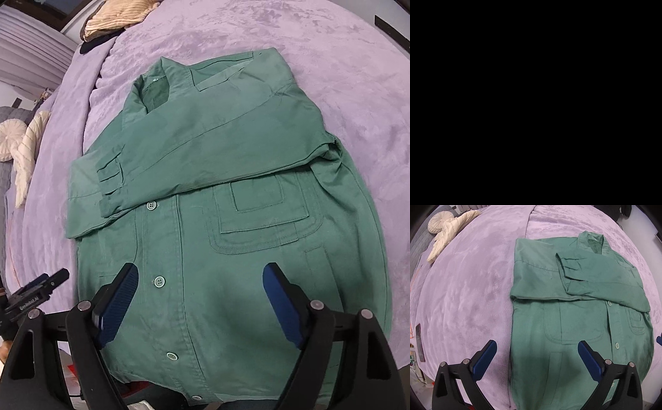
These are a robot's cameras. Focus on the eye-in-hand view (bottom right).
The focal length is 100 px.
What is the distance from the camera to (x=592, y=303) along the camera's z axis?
19.9 centimetres

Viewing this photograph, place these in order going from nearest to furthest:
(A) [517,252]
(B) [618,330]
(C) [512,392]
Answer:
(C) [512,392] → (B) [618,330] → (A) [517,252]

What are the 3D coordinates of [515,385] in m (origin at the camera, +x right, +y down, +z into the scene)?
(-0.042, 0.146, 0.147)

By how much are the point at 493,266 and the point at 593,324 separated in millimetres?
272

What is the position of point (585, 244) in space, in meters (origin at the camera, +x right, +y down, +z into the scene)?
(0.181, -0.246, 0.259)

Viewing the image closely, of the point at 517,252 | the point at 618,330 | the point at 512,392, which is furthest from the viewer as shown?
the point at 517,252

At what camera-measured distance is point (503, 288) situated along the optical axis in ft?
0.632

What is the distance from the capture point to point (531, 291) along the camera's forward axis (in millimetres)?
203

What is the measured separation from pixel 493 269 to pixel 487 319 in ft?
0.402

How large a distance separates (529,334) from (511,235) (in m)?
0.305

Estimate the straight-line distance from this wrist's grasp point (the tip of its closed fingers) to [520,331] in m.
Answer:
0.054

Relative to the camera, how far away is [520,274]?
207 millimetres

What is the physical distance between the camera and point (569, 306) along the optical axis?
0.200m

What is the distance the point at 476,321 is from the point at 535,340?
0.423 ft

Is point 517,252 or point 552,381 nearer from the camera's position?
point 552,381

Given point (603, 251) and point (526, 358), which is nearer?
point (526, 358)

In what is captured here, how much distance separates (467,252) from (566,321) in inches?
14.72

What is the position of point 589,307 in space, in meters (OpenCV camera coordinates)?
(0.119, -0.008, 0.196)

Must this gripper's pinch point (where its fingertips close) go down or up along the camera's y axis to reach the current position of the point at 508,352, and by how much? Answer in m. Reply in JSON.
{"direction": "down", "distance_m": 0.042}

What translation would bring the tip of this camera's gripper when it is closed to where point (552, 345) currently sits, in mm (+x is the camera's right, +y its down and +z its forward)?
(32, 32, 51)

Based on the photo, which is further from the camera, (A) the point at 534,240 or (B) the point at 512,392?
(A) the point at 534,240

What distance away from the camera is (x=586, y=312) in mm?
193

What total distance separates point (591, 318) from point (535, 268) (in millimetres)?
178

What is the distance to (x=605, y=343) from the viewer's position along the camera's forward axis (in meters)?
0.171

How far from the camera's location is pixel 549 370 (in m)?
0.167

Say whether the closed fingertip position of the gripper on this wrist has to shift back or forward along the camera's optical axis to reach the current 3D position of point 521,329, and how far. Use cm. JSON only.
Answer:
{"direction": "forward", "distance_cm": 4.6}

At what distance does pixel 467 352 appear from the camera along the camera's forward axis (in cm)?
15.7
